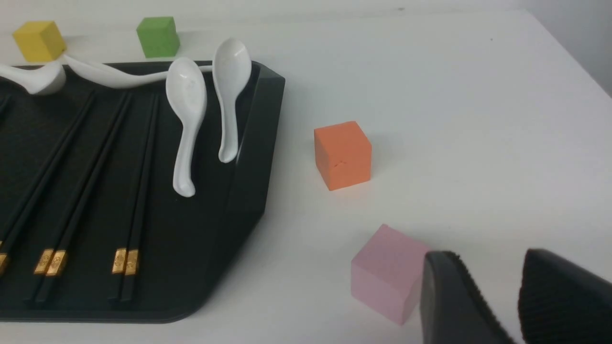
Which is farther out, point x=275, y=126 or point x=562, y=75?
Answer:
Point x=562, y=75
Please identify which of point x=562, y=145 and point x=475, y=91 is nearest the camera.
Answer:
Point x=562, y=145
What's the depth to point x=81, y=64?
Answer:
420 millimeters
Depth of point x=40, y=319 from the viewer?
Answer:
241 millimeters
Please report the distance between the lens and point x=383, y=47.
Answer:
491 millimeters
